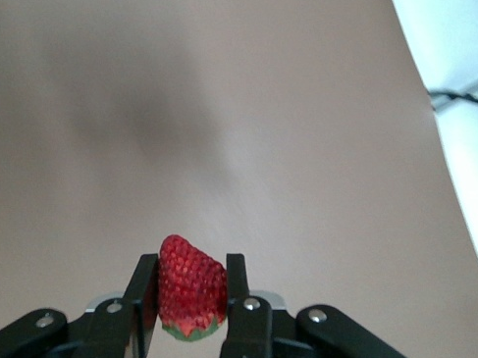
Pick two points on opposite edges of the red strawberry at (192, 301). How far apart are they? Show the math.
True span: about 3.4 cm
Edges: (192, 245), (192, 340)
Apparent span = 340 - 245 = 95 px
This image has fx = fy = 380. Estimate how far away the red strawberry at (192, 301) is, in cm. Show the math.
Distance from the camera = focal length * true span / apparent span = 380 * 3.4 / 95 = 13.6 cm
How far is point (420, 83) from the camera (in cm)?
36.6
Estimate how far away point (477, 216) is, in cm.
35.0
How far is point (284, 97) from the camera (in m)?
0.358
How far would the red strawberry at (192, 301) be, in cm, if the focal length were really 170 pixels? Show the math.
Distance from the camera = focal length * true span / apparent span = 170 * 3.4 / 95 = 6.1 cm
